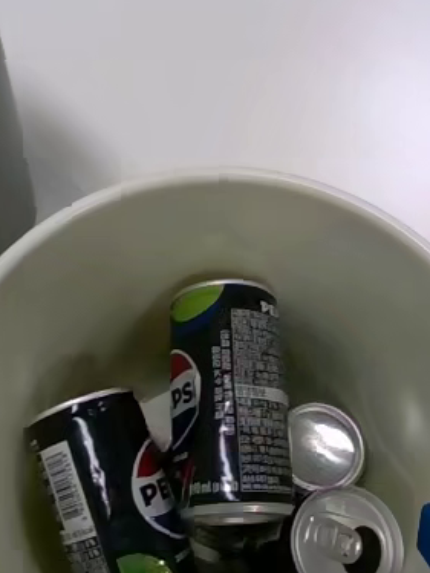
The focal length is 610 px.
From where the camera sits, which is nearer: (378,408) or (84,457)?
(84,457)

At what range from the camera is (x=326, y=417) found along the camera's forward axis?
319 millimetres

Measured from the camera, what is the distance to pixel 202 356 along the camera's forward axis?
0.849ft

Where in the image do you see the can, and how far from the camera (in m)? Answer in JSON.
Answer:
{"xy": [231, 392], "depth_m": 0.249}

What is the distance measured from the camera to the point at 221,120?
20.65 inches

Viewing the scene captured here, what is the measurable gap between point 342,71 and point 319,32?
4.5cm

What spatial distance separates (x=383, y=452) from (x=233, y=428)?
96 millimetres

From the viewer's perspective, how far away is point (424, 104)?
54.6 centimetres

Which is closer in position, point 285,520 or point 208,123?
point 285,520

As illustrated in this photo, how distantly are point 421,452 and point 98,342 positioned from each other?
15.7 cm

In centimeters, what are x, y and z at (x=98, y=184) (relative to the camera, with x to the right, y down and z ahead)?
(-9.4, -8.1, 49.3)

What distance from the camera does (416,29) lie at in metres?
0.578

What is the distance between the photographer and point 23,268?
0.218 meters

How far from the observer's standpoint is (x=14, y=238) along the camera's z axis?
42.9 centimetres

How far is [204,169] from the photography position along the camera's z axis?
9.16 inches

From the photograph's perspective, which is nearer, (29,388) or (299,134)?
(29,388)

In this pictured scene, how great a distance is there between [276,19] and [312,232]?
0.392 metres

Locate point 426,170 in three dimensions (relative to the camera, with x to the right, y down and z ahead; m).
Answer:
(0.174, -0.094, 0.518)
